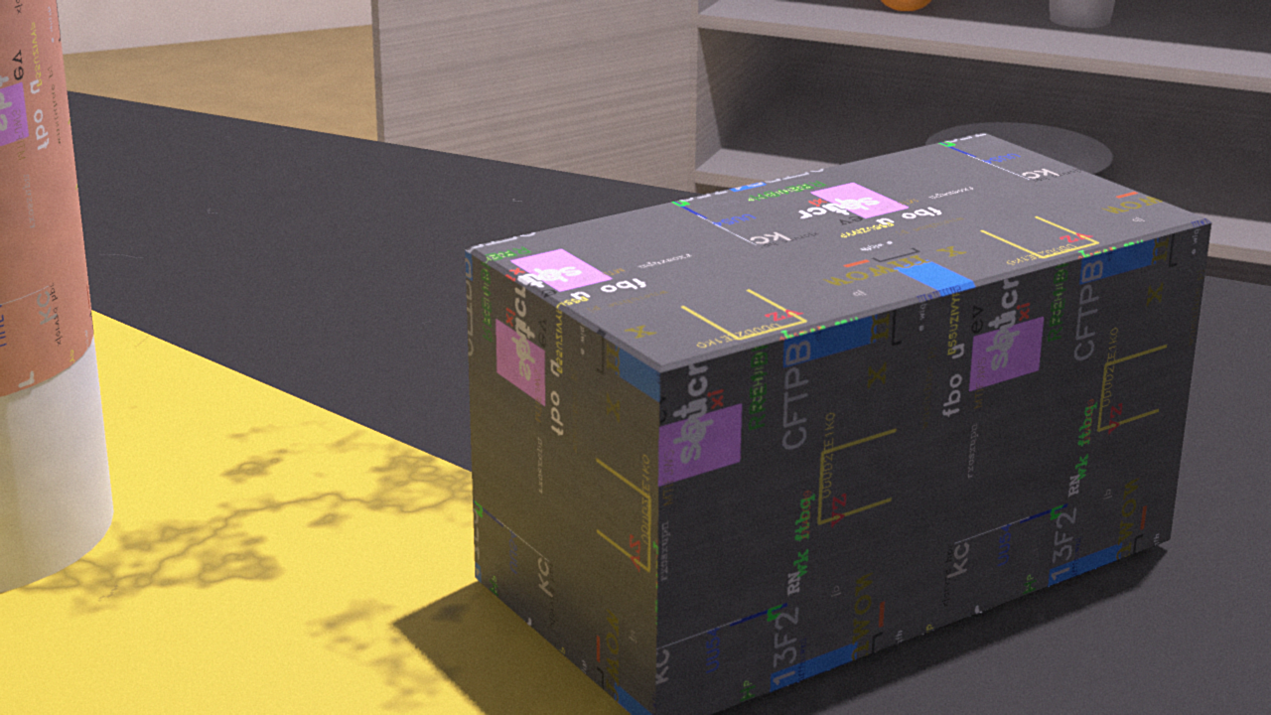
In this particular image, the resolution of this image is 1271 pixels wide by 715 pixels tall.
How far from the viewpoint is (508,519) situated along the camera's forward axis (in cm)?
37.3

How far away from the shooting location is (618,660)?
0.349 metres

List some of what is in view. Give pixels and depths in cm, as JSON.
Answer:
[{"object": "box", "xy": [824, 412], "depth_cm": 33.9}]

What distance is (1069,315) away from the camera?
36.6 cm

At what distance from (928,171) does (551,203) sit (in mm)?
207

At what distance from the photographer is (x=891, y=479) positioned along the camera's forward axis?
354 millimetres

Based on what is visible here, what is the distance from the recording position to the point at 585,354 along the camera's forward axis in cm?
33.5

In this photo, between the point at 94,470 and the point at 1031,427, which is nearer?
the point at 1031,427

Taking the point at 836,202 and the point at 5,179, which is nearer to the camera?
the point at 5,179

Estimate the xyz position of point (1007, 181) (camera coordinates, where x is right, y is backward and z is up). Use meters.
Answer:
(0.073, -0.397, 0.035)

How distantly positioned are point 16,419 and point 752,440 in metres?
0.141

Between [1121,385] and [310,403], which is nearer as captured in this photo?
[1121,385]

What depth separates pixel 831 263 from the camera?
356 mm

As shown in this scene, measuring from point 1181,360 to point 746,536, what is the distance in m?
0.103

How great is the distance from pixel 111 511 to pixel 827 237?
0.518 feet

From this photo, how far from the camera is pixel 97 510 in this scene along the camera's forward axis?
0.403 meters

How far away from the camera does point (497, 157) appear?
1.925 metres

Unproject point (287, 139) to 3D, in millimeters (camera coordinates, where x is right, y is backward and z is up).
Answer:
(-111, -644, 69)
